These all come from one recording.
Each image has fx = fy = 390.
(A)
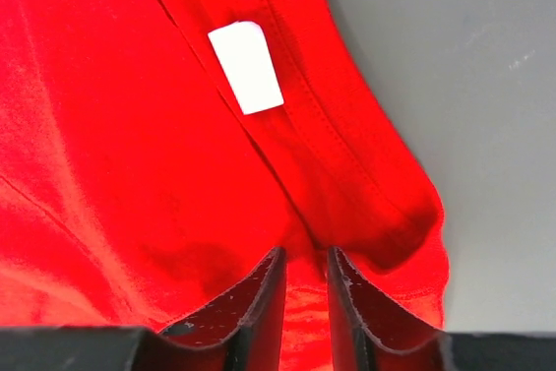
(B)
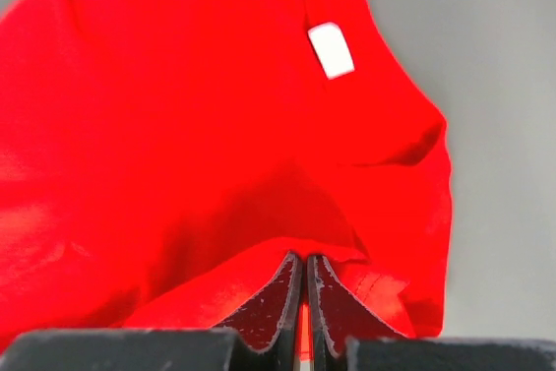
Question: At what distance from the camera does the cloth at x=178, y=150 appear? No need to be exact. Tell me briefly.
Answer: It's about 0.23 metres away.

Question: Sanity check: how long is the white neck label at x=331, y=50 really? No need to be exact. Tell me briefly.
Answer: Approximately 0.03 metres.

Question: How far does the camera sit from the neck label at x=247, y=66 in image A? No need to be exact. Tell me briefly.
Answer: It's roughly 0.11 metres from the lens.

